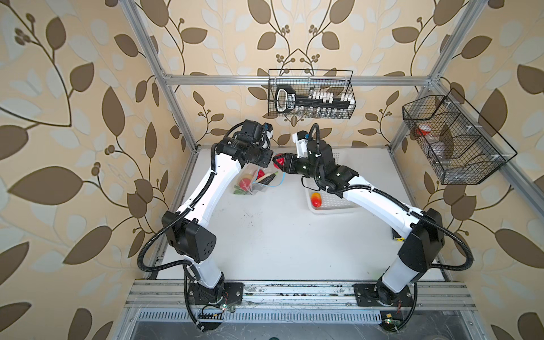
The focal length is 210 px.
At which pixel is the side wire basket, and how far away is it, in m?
(445, 131), 0.820 m
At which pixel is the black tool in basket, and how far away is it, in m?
(316, 104), 0.844 m
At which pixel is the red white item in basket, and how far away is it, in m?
(424, 129), 0.817 m
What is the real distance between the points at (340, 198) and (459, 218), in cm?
59.4
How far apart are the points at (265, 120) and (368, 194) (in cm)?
73.5
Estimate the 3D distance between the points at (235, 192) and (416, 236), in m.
0.760
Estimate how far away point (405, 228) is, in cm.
45.5
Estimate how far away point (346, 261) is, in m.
0.867
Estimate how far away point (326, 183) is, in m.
0.581
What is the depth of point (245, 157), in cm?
55.2
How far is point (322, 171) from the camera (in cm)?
59.4
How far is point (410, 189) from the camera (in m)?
1.099
